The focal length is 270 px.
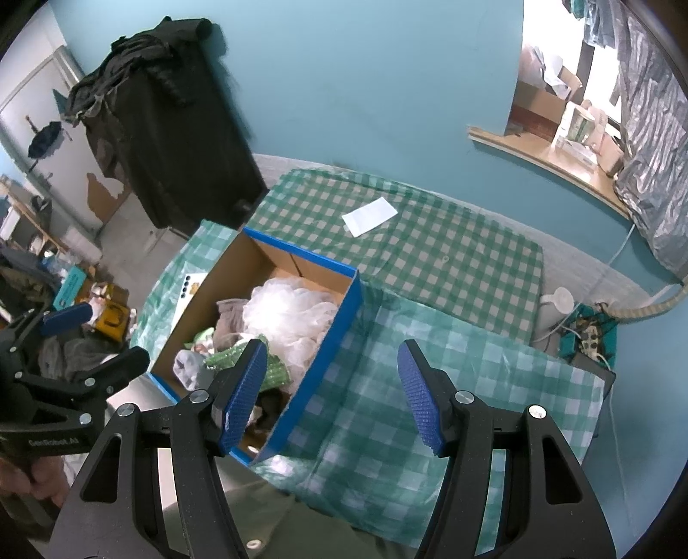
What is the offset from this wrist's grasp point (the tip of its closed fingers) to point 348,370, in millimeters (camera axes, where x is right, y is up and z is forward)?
(24, -115, 285)

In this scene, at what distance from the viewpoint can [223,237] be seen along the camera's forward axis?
59.2 cm

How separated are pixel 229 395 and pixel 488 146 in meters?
0.874

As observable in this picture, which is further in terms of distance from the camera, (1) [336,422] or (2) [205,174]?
(2) [205,174]

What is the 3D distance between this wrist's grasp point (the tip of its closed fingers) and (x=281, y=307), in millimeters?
235

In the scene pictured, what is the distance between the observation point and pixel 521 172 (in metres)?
0.632

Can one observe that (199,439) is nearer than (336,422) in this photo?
Yes

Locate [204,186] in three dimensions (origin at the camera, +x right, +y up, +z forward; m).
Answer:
(-0.589, 0.419, 1.066)

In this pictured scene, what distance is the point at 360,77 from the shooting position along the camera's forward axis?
0.644 metres

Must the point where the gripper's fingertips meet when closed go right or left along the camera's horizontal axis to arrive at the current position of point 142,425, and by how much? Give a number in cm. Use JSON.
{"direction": "left", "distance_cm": 6.6}

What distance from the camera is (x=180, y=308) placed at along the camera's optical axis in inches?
20.11

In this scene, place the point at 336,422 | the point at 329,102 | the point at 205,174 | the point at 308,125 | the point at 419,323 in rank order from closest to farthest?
the point at 336,422 → the point at 419,323 → the point at 329,102 → the point at 308,125 → the point at 205,174

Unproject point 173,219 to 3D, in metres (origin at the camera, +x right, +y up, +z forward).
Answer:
(-0.790, 0.291, 1.124)

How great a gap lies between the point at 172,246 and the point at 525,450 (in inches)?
78.26

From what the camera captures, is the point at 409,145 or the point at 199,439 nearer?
the point at 199,439

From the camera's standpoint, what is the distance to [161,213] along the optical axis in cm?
108.1

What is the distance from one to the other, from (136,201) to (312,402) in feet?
8.932

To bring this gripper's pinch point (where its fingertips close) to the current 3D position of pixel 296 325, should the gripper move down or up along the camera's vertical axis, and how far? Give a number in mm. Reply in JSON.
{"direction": "down", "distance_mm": 25}

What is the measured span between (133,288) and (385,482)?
1957 millimetres

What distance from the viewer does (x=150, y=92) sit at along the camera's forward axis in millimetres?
604

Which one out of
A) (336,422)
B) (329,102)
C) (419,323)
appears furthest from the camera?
(329,102)

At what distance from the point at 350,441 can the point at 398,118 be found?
0.873m

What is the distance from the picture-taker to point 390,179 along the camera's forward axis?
3.256ft

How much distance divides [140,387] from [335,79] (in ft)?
4.208

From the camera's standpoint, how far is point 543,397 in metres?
0.321

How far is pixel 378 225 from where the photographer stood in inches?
37.70

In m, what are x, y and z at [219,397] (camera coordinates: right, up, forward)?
(-0.039, -0.041, 0.079)
